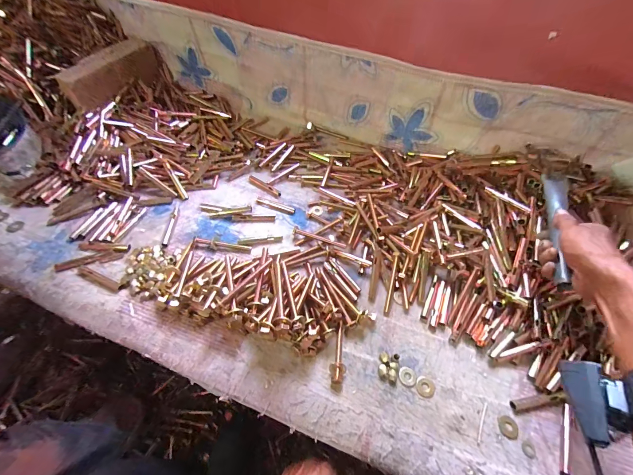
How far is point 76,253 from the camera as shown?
50.8 cm

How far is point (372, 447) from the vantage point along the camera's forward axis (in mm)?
353

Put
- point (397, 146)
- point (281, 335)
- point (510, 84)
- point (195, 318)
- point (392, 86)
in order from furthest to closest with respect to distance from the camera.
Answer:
1. point (397, 146)
2. point (392, 86)
3. point (510, 84)
4. point (195, 318)
5. point (281, 335)

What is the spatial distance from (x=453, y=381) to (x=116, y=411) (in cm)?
75.0

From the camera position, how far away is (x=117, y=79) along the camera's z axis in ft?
2.30

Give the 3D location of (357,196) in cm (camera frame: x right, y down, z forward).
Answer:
(8.8, -8.9, 61.2)

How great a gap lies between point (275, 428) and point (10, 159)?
0.79 metres

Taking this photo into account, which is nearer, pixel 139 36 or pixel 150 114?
pixel 150 114

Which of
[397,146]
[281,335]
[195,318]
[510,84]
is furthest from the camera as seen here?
[397,146]

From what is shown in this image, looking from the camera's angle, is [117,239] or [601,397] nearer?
[601,397]

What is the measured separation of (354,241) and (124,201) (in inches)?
18.09

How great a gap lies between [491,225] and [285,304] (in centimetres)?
37.5

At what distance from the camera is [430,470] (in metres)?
0.34

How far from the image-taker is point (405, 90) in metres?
0.60

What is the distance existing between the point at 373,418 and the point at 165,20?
92.4 centimetres

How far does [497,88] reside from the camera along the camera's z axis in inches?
20.66

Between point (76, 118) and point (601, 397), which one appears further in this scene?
point (76, 118)

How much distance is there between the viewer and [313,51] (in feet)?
1.98

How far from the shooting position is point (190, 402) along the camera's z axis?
2.336 feet

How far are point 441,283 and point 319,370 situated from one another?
0.25 metres

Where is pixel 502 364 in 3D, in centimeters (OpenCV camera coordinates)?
(27.7, 18.9, 42.1)

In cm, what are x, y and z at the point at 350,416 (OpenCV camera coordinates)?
(4.4, 23.3, 36.8)

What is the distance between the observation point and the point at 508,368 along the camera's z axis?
0.42 m
